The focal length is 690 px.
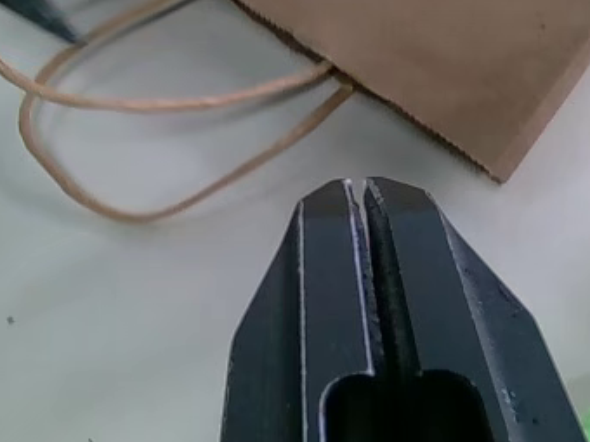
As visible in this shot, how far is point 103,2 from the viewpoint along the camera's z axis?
0.830 feet

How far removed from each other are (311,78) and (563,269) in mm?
104

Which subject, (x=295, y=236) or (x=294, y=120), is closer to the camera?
(x=295, y=236)

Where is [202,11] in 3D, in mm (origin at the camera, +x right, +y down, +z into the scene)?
(-35, -80, 254)

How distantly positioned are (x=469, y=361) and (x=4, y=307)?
0.170 meters

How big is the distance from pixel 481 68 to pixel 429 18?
0.025 metres

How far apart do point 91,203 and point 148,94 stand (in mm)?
46

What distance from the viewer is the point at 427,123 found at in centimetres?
21.5

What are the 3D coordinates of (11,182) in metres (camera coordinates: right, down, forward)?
(-0.089, -0.012, 0.217)

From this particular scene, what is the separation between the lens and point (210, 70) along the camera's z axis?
0.241 meters

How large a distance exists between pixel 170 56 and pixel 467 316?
0.198 meters

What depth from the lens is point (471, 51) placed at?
21.6 centimetres

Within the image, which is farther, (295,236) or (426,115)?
(426,115)

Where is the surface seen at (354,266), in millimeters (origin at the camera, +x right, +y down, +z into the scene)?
(6, 5, 74)

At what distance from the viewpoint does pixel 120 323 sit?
0.655ft

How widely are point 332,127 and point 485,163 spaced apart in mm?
53

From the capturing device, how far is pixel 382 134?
231 millimetres

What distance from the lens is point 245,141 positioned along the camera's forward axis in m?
0.229

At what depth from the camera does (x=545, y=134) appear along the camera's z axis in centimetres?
23.3

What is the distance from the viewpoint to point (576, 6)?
21.2 cm

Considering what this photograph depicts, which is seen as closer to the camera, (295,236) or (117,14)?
(295,236)
